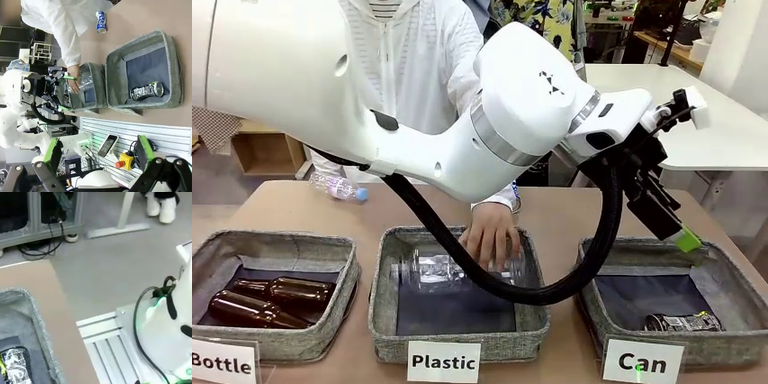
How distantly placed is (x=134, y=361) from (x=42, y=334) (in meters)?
0.28

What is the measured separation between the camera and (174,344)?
0.51 metres

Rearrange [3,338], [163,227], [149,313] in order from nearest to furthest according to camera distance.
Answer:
[3,338] → [149,313] → [163,227]

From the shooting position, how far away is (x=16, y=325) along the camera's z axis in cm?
42.5

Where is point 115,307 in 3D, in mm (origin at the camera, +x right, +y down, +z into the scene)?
(109, 109, 1589)

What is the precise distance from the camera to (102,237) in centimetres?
193.6

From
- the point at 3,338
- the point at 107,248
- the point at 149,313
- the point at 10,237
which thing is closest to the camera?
the point at 3,338

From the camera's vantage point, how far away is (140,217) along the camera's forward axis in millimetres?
2155

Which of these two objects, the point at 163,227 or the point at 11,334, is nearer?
the point at 11,334

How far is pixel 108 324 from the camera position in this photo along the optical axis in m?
0.64

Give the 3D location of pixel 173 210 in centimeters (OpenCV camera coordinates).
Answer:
(60.2, -59.2, 206.2)

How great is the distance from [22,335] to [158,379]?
1.000 feet

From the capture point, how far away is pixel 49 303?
0.48 m

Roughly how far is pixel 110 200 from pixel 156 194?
395 millimetres

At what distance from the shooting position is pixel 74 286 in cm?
163.4

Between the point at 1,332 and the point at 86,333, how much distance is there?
0.23 m

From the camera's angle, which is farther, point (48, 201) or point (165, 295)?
point (48, 201)

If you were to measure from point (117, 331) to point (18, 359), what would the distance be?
0.31m

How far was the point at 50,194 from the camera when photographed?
1.68 meters

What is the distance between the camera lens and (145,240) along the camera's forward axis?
1996 millimetres

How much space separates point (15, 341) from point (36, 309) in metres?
0.08

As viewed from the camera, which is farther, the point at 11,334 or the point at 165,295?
the point at 165,295

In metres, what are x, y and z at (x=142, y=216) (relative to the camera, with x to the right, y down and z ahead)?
(0.376, -0.567, 2.174)
